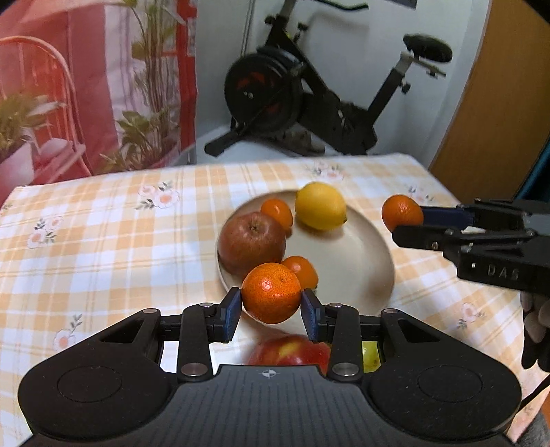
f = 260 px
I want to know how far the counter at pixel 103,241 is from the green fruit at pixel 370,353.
12.4 inches
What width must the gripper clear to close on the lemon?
2.5 inches
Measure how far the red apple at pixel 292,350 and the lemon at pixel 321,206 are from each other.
6.9 inches
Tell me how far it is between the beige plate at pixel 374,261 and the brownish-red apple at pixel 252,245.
6.0 inches
